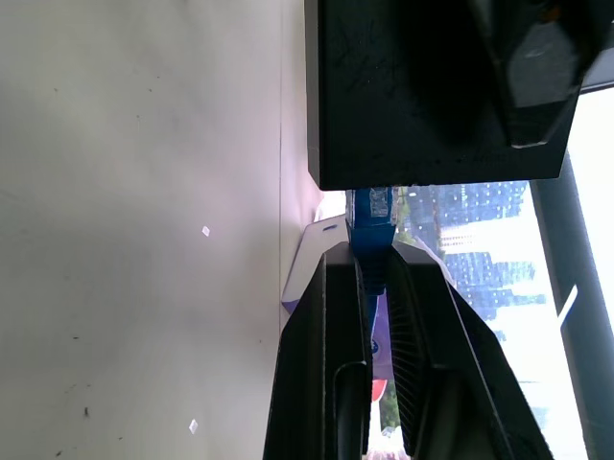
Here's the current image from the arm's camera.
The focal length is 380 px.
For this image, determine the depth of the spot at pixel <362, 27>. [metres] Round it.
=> Approximately 0.06 m
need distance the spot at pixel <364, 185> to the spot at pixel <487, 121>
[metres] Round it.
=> Approximately 0.02 m
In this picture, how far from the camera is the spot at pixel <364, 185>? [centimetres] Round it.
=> Approximately 7 cm
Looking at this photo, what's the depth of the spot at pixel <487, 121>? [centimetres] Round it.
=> Approximately 6 cm
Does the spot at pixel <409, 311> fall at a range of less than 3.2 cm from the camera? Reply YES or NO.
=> NO
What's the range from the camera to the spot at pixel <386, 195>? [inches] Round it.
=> Approximately 3 in
